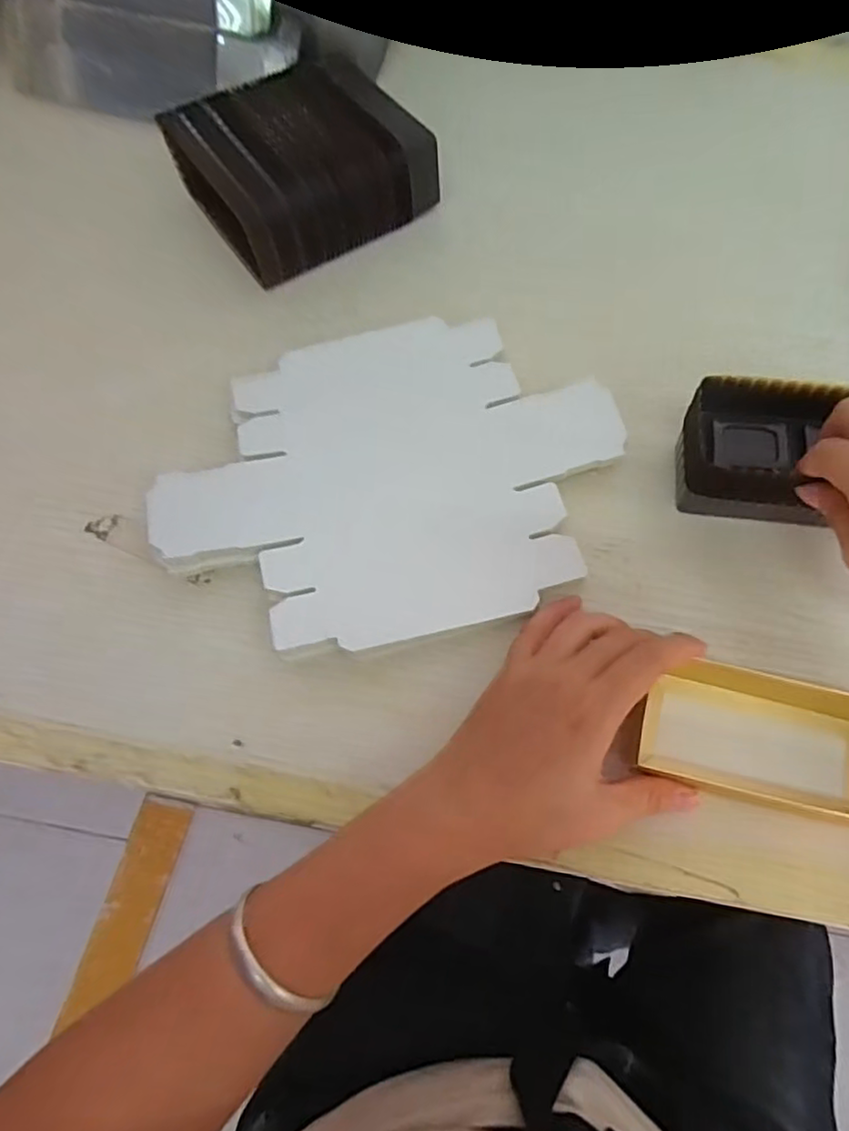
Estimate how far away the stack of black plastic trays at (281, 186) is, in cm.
41.3
